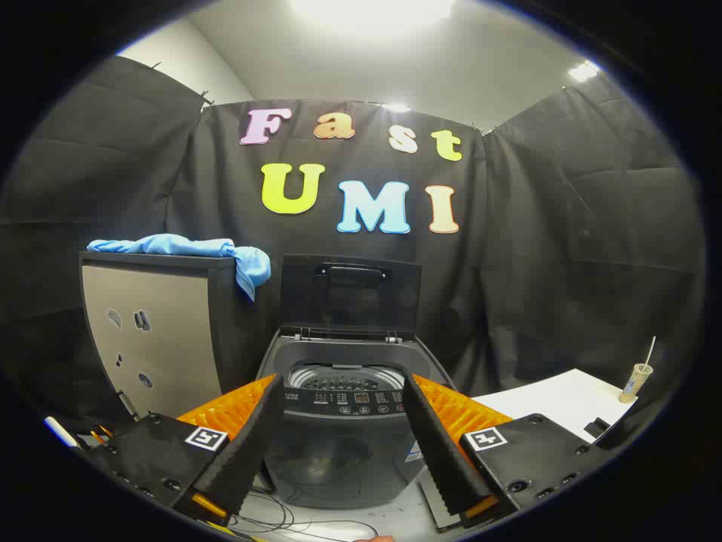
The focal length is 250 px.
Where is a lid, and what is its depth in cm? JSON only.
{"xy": [345, 294], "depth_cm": 61.1}
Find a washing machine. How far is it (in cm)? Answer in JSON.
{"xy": [345, 352], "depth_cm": 59.2}
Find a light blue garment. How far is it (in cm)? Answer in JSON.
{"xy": [165, 243], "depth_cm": 33.6}
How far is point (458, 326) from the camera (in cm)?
122.3
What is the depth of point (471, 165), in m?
1.140
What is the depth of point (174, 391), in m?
0.330
